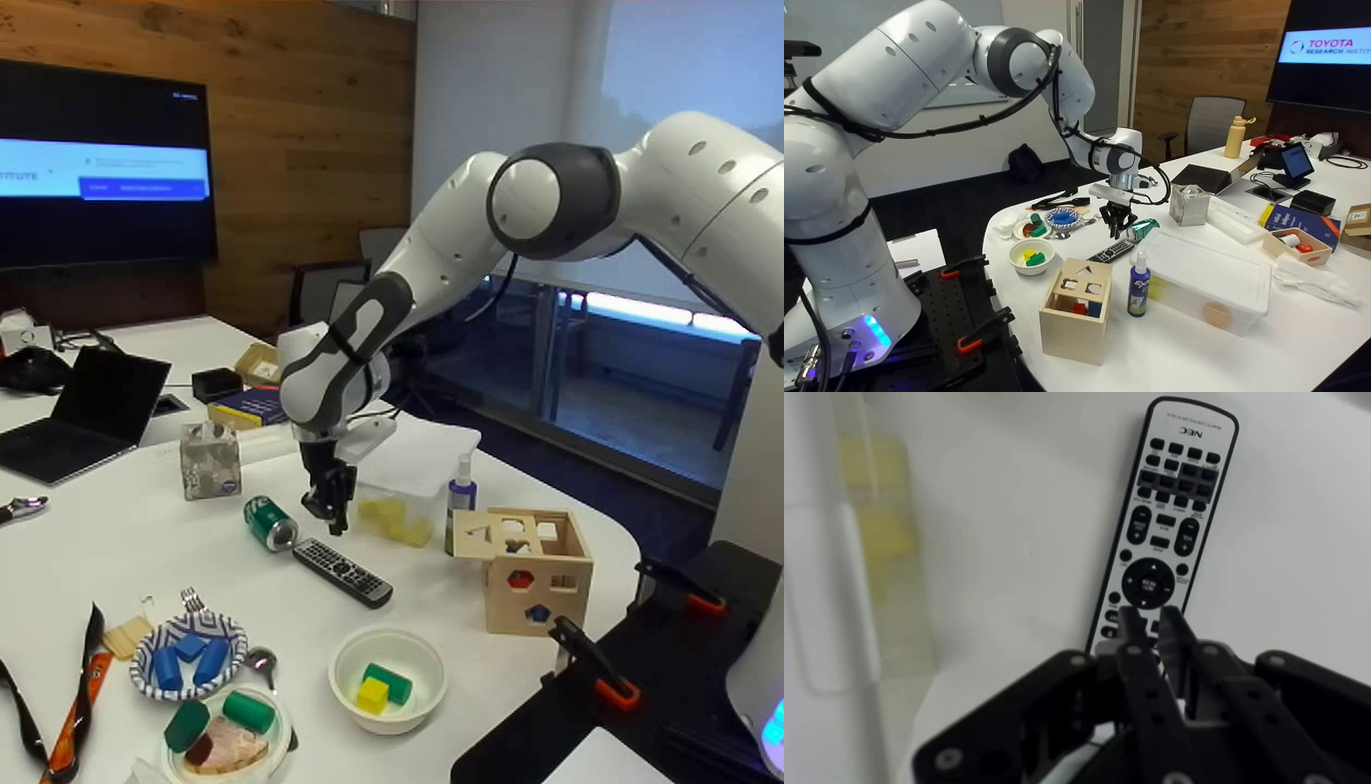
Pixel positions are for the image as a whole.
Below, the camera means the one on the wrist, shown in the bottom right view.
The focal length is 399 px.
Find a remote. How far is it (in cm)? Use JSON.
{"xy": [1160, 528], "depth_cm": 22.7}
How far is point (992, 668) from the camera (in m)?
0.263
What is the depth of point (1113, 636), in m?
0.238
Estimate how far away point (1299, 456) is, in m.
0.238
